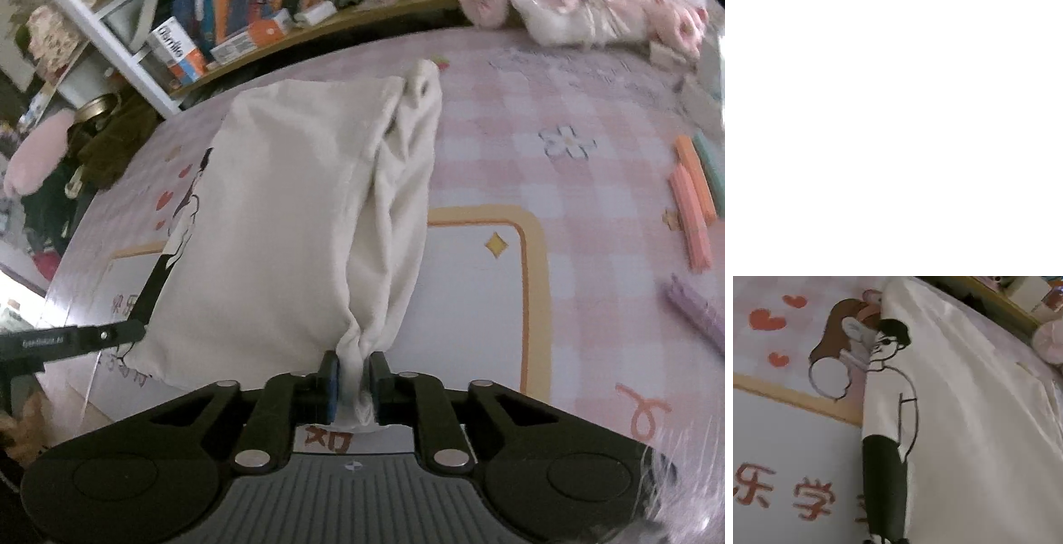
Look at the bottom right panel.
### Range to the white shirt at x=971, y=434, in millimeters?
236 millimeters

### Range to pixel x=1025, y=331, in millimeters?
543 millimeters

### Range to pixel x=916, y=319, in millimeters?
300 millimeters

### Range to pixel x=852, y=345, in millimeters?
276 millimeters

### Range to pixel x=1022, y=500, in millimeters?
224 millimeters

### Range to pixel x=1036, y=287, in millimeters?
493 millimeters

